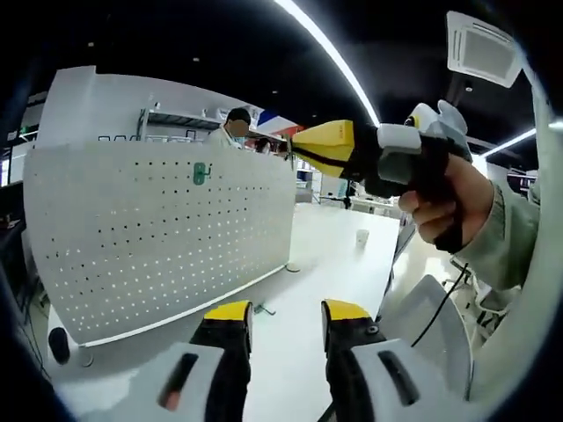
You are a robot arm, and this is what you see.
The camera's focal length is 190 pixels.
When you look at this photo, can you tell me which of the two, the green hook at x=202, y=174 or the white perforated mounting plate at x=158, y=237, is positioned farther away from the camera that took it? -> the green hook
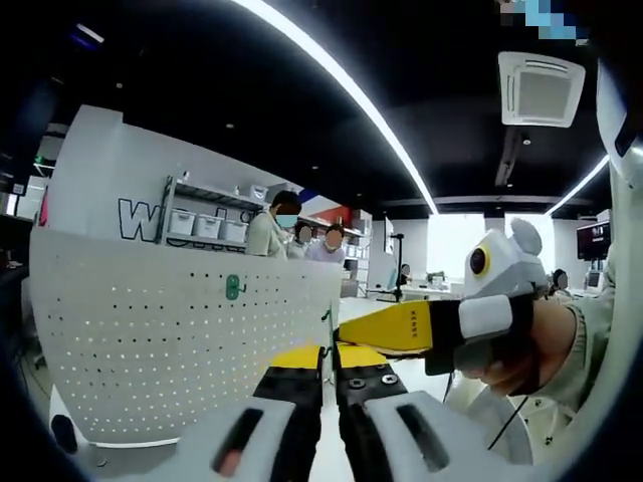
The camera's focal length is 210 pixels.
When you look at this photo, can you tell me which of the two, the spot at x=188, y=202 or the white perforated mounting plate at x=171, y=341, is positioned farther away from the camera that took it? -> the spot at x=188, y=202
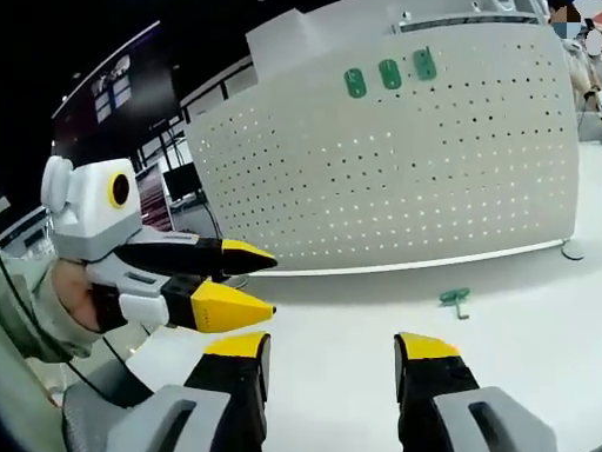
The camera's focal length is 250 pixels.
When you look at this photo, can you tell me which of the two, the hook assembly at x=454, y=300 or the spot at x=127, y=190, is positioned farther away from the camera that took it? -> the hook assembly at x=454, y=300
